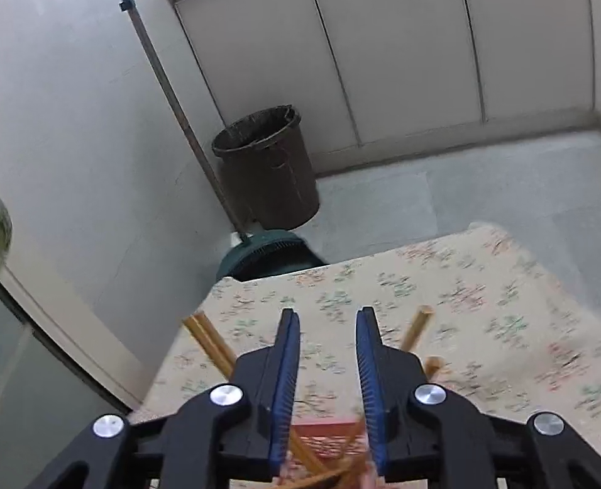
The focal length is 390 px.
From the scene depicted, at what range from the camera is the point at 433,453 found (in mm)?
68

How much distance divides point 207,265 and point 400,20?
842mm

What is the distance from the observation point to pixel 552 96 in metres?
0.949

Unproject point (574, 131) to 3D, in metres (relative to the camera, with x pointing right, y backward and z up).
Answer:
(0.906, -1.010, 0.367)

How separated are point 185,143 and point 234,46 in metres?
0.330

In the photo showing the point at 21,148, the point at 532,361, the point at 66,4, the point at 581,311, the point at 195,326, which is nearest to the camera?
the point at 195,326

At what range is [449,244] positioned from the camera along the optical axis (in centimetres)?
49.4

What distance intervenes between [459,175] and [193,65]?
2.828 feet

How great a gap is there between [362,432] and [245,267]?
2.303 ft

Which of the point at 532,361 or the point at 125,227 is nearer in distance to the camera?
the point at 532,361

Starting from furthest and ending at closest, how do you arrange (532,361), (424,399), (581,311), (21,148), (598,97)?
(598,97) → (21,148) → (581,311) → (532,361) → (424,399)

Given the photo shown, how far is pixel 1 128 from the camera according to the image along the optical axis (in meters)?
0.448

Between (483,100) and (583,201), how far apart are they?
1.412ft

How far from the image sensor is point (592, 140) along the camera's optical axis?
37.42 inches

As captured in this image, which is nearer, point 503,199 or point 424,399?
point 424,399

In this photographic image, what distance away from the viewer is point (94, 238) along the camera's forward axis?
64.3cm

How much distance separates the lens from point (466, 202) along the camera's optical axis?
96.4cm

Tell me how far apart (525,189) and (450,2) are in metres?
0.553

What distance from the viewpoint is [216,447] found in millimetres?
68

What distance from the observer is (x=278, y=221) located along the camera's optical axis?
1103mm

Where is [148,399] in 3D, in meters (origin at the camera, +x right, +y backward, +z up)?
(-0.213, -0.479, -0.216)

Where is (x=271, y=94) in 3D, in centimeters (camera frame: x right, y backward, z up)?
(-9.1, -111.1, 45.1)

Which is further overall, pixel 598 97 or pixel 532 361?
pixel 598 97
